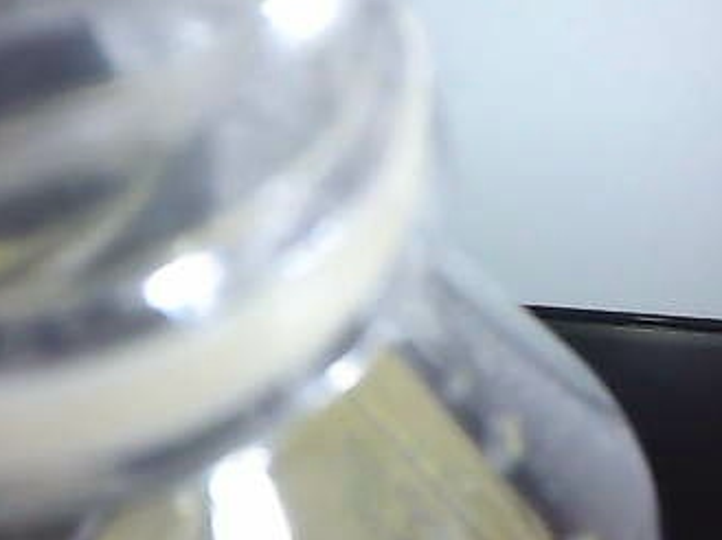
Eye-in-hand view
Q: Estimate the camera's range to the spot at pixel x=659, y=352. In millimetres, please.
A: 208 mm
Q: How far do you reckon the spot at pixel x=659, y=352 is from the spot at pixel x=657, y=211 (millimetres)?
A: 137 mm
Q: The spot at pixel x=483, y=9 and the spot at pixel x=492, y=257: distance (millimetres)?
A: 89 mm
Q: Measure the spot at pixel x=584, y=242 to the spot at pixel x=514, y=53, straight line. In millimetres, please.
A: 71 mm
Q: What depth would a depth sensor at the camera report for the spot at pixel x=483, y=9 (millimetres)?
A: 348 mm
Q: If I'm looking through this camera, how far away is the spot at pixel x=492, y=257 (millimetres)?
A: 334 mm
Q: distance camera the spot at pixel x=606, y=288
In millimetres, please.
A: 330 mm
